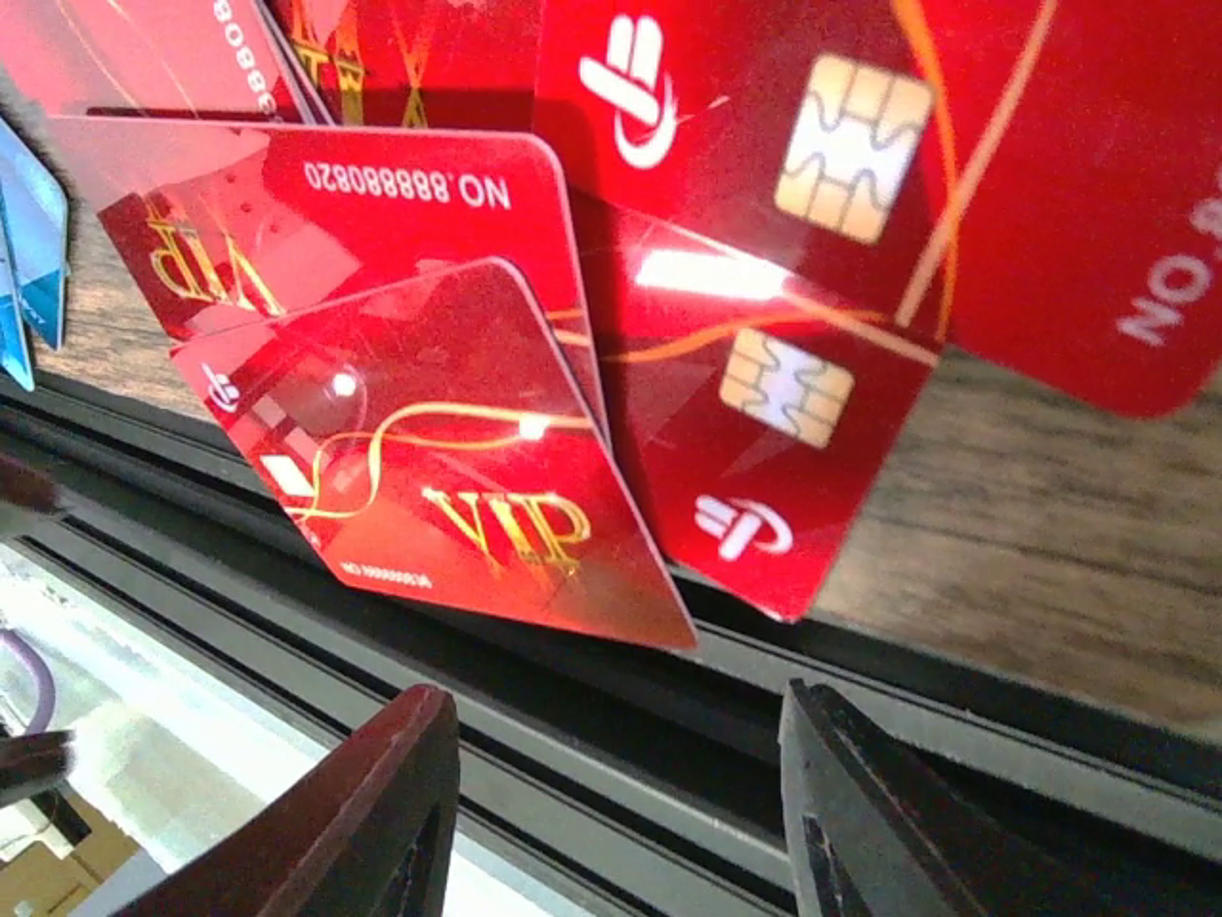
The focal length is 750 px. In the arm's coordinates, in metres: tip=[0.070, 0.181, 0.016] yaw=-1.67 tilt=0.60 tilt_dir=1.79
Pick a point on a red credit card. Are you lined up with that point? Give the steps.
Red credit card: at (409, 415)
Spot straight below the gripper: (709, 608)
Error right in the image: about -0.036 m
Error up in the image: about 0.032 m
Image right, in the arm's axes = (cos(yaw), sin(yaw)) = (cos(-1.67), sin(-1.67)) = (-0.099, -0.995)
Image up, in the arm's axes = (-sin(yaw), cos(yaw)) = (0.995, -0.099)
Move = error right * image right + error up * image up = -0.036 * (-0.099, -0.995) + 0.032 * (0.995, -0.099) = (0.035, 0.033) m
Goal = tip + move = (0.070, 0.181) + (0.035, 0.033) = (0.105, 0.214) m
Length of the move = sqrt(0.035^2 + 0.033^2) = 0.048 m
Lined up (within 0.02 m)? 0.048 >= 0.02, so no
